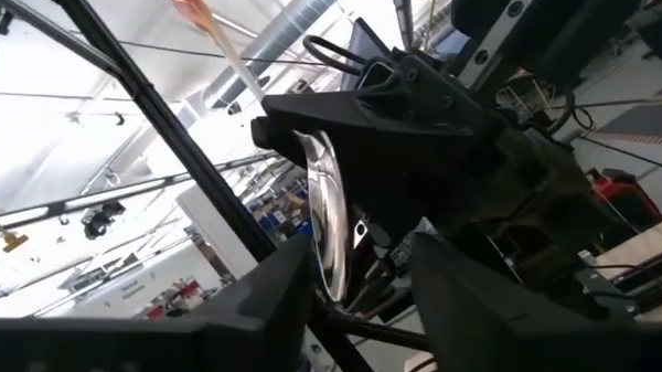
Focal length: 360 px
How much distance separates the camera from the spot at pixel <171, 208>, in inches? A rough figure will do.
Estimated at 195in.
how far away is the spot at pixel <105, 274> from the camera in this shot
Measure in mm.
4652mm or so.
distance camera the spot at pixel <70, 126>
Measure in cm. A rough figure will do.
Somewhere near 317cm.
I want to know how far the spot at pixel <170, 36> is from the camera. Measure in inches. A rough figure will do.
Around 129in.
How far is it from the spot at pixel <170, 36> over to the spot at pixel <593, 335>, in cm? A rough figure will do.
Looks like 382cm.
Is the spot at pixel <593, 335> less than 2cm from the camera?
no
